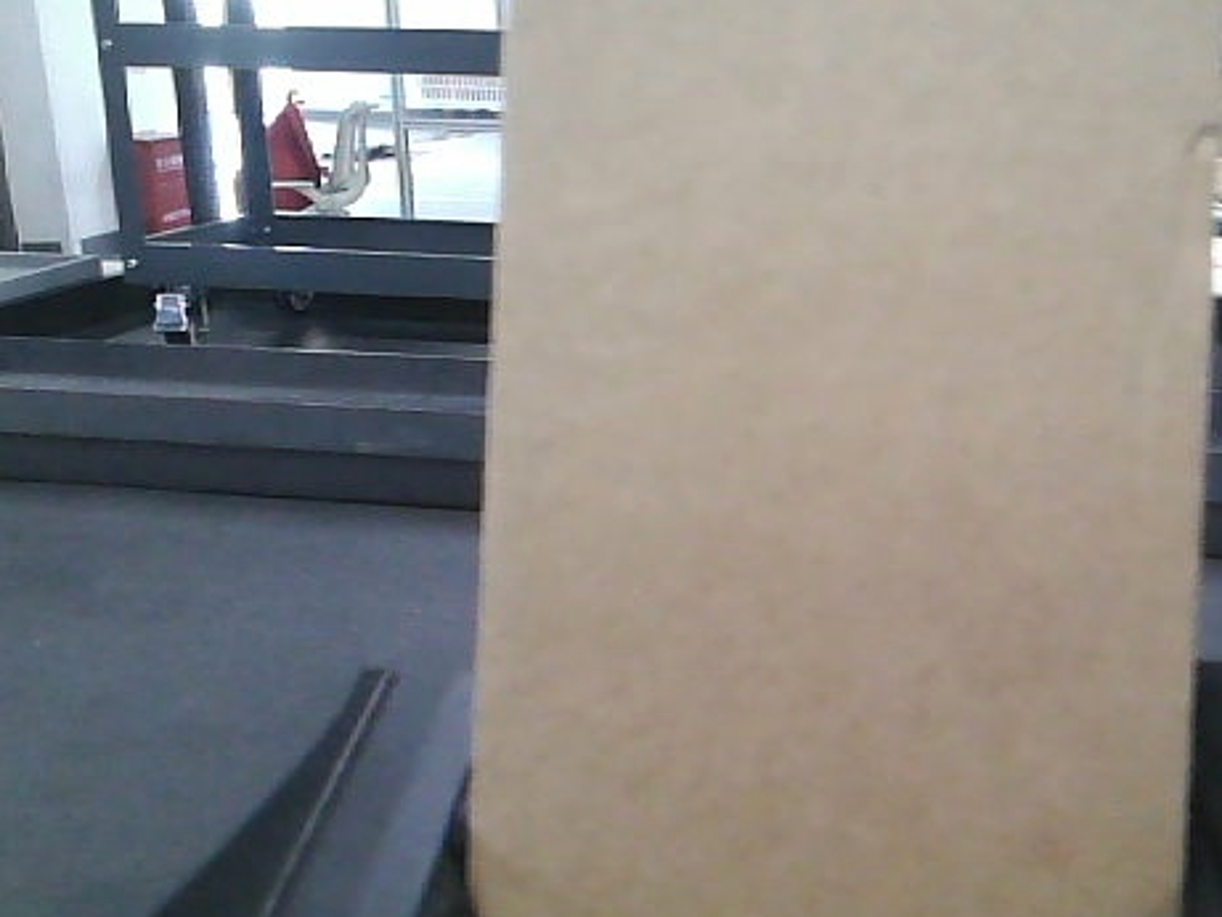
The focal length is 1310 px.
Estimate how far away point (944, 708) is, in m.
0.091
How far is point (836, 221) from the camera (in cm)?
9.1
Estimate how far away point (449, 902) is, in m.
0.087
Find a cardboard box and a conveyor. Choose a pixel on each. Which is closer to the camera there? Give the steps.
Cardboard box: at (844, 467), depth ≈ 9.1 cm
Conveyor: at (170, 600), depth ≈ 85.2 cm
Depths: 9.1 < 85.2
Closer: cardboard box
